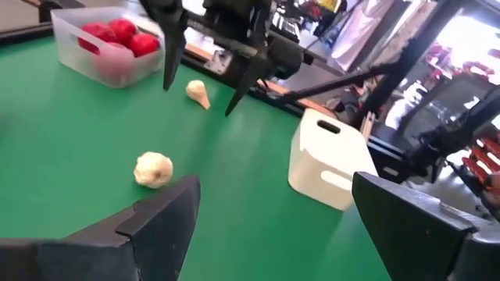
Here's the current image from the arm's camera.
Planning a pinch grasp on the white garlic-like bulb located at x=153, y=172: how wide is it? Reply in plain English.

That'd be about 4.5 centimetres.

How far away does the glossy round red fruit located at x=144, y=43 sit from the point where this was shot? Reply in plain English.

Its depth is about 51.3 centimetres.

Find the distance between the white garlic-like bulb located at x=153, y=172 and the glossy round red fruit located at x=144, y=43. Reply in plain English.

roughly 32.9 centimetres

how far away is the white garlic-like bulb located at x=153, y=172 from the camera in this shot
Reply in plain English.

30.9 centimetres or so.

